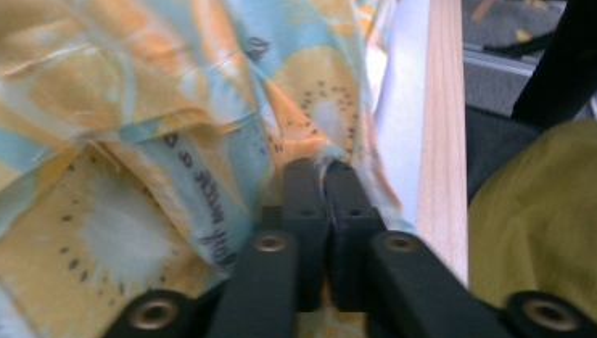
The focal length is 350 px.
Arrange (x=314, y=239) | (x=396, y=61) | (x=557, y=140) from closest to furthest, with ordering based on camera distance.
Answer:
(x=314, y=239)
(x=396, y=61)
(x=557, y=140)

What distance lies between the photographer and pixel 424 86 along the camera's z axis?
0.183 metres

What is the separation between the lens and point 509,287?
0.216 metres

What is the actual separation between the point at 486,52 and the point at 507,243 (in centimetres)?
125.1

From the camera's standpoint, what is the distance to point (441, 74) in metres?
0.190

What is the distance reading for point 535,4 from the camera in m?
1.480

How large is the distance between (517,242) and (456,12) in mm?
151

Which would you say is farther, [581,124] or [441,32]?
[581,124]

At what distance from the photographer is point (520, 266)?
0.223 metres

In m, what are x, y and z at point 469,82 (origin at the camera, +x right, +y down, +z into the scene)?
(0.570, -0.289, 1.190)

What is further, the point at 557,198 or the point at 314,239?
the point at 557,198

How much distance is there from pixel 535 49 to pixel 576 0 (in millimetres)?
1072

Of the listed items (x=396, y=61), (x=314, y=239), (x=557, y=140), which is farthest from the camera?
(x=557, y=140)

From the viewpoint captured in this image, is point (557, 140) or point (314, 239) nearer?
point (314, 239)

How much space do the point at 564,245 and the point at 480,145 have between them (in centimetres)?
8.7

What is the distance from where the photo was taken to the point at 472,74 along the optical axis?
3.978 feet

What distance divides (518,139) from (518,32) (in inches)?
53.41

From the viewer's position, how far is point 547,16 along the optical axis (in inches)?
57.01

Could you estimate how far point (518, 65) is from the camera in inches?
49.65

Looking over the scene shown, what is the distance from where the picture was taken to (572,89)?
391 millimetres

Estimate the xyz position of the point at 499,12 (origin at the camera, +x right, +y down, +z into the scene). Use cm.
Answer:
(79.9, -62.6, 141.4)

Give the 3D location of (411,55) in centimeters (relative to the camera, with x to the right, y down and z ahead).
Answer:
(6.1, -6.2, 19.2)

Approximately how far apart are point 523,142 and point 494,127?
0.081 ft
